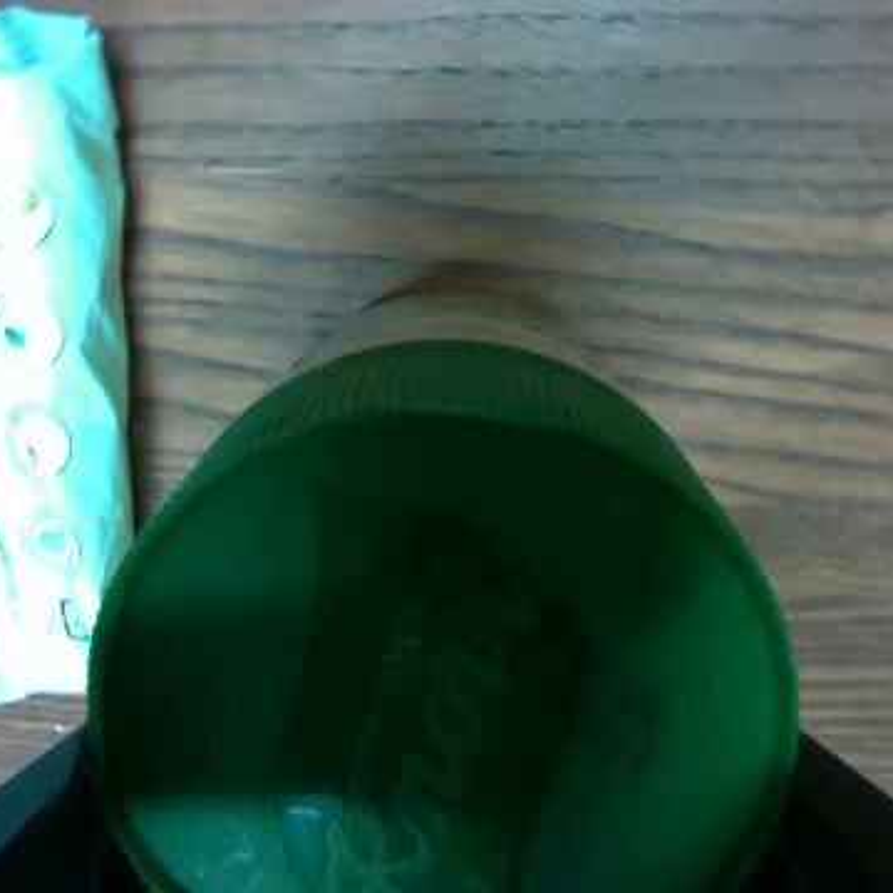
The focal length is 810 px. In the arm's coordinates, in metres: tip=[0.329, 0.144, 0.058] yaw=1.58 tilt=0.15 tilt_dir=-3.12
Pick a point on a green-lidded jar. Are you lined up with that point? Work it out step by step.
Green-lidded jar: at (442, 693)
Spot straight below the gripper: (452, 738)
Offset right in the image ≈ -0.001 m
Offset up in the image ≈ 0.019 m
Image right, in the arm's axes = (cos(yaw), sin(yaw)) = (cos(1.58), sin(1.58)) = (-0.009, 1.000)
Image up, in the arm's axes = (-sin(yaw), cos(yaw)) = (-1.000, -0.009)
Move = offset right × image right + offset up × image up = -0.001 × (-0.009, 1.000) + 0.019 × (-1.000, -0.009) = (-0.019, -0.001) m
Goal = tip + move = (0.329, 0.144) + (-0.019, -0.001) = (0.310, 0.143) m
Distance to move = √((-0.019)² + (-0.001)²) = 0.019 m
Lined up (within 0.02 m)? 0.019 < 0.02, so yes
